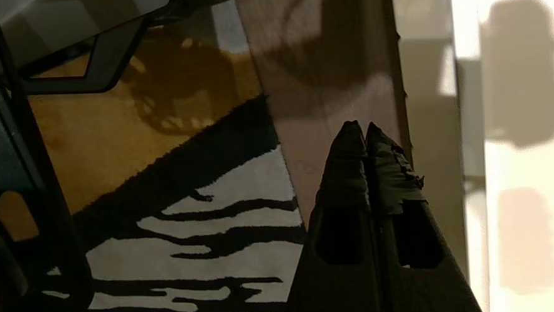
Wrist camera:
[request] Estimate the distance from the camera to the point at <72, 38>. Reply in plain English.
[reply] It's roughly 43.3cm from the lens.
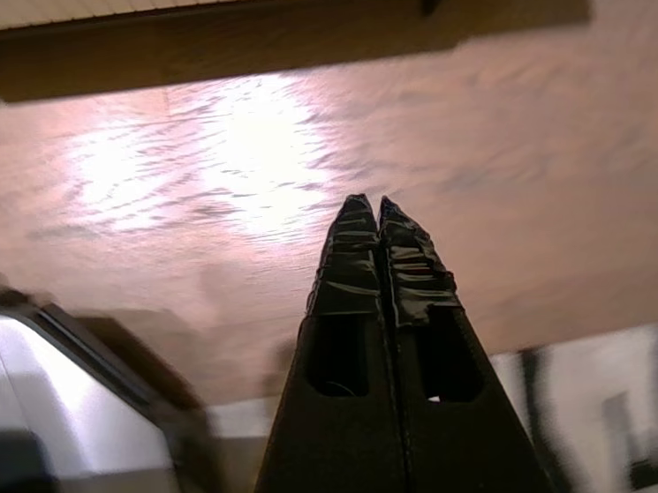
[request] Estimate the distance from the camera to the point at <177, 316>. Reply in plain English.
[reply] It's roughly 70.5cm from the lens.
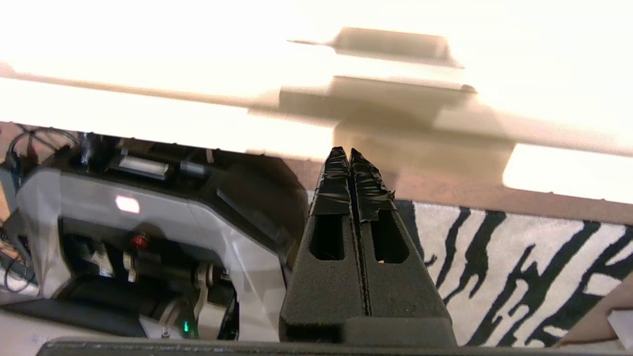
[request] Estimate the distance from the camera to the point at <252, 308>. Reply in plain English.
[reply] It's roughly 57.9cm from the lens.
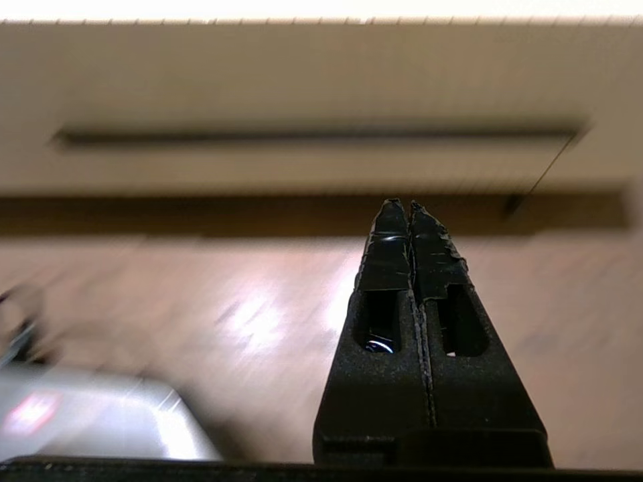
[request] Estimate the distance from the camera to the point at <254, 377>. Reply in plain English.
[reply] It's roughly 67.1cm from the lens.
